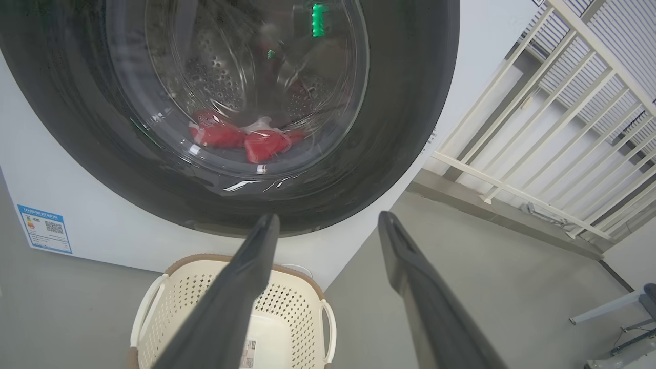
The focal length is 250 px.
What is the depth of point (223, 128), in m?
0.422
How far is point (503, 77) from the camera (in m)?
1.261
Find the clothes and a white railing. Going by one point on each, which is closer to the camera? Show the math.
Clothes: at (241, 141), depth ≈ 42.8 cm
White railing: at (576, 107), depth ≈ 125.1 cm
Compare the depths: 42.8 < 125.1
Closer to the camera: clothes
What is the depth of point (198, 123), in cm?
41.6
